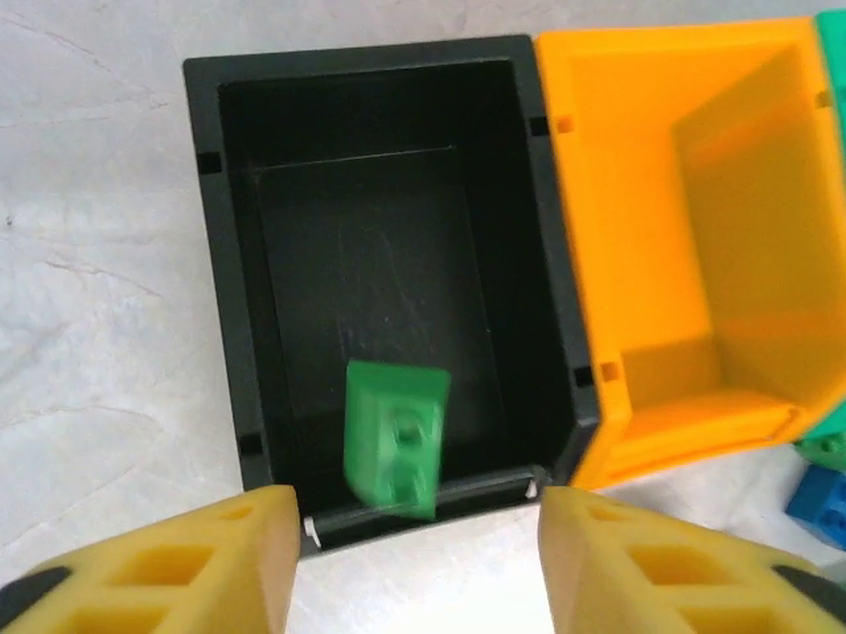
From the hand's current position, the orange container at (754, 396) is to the right.
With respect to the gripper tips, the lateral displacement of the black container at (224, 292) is 2.4 inches to the left.
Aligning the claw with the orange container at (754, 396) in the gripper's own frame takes 6.5 inches to the right and 2.8 inches down.
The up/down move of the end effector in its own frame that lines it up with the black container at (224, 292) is 0.4 inches up.
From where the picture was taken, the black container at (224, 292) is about 6.3 inches away.
